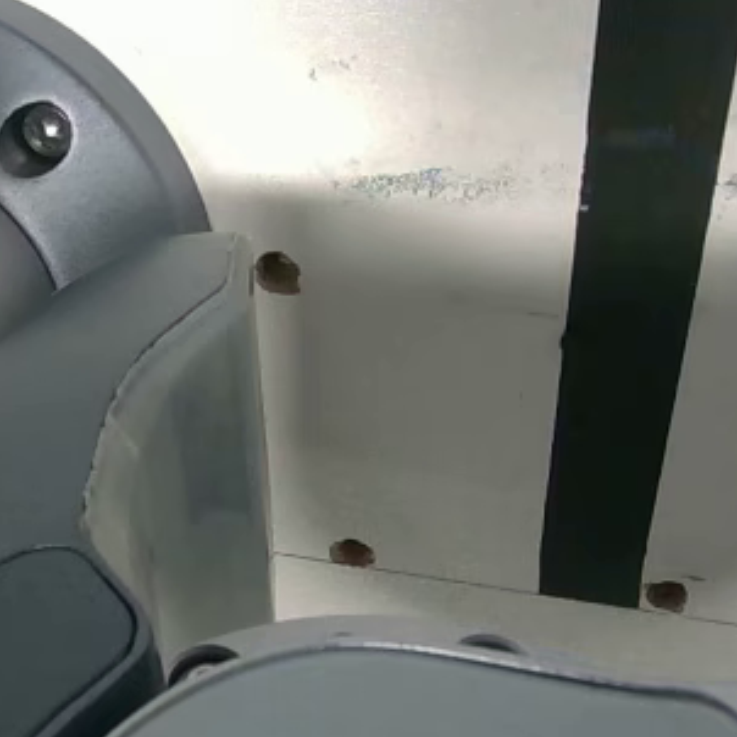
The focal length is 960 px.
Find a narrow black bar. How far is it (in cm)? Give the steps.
Pixel: (660, 181)
Endpoints: (583, 172), (713, 195)
Span in the image = √((713 - 583)² + (195 - 172)²) = 132 px
Actual span ≈ 2.0 cm
Depth = focal length · actual span / span in the image = 960 · 2.0 / 132 = 14.5 cm
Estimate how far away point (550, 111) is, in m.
0.150
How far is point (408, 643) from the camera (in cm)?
6.1
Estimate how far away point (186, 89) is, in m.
0.165
